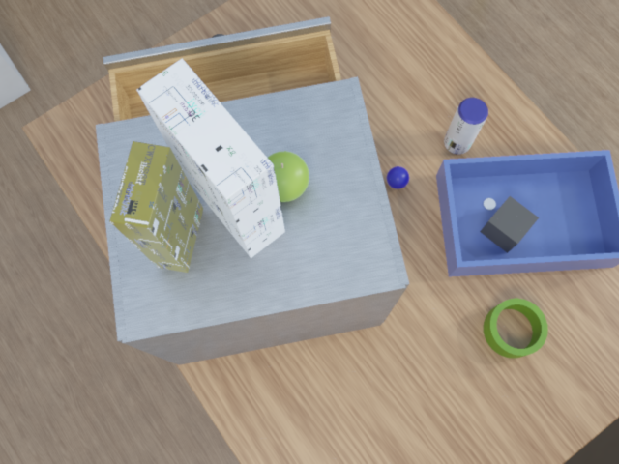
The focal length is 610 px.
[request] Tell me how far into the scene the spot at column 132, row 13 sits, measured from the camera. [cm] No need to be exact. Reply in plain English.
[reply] Measured from the camera, the spot at column 132, row 13 is 210 centimetres away.
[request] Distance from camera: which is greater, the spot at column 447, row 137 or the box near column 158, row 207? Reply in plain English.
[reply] Of the spot at column 447, row 137 and the box near column 158, row 207, the more remote from the camera is the spot at column 447, row 137.
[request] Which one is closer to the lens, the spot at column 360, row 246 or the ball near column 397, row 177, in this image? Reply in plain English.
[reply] Depth-wise, of the spot at column 360, row 246 and the ball near column 397, row 177, the nearer is the spot at column 360, row 246.
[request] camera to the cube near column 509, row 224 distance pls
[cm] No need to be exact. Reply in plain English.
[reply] The picture puts the cube near column 509, row 224 at a depth of 108 centimetres.
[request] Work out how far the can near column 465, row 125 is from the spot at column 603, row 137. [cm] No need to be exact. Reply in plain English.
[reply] A string stretched from the can near column 465, row 125 to the spot at column 603, row 137 would measure 108 centimetres.
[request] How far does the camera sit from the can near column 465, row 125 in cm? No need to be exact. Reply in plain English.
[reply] The can near column 465, row 125 sits 108 centimetres from the camera.
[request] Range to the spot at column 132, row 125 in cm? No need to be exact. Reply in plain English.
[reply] The estimated depth of the spot at column 132, row 125 from the camera is 86 centimetres.
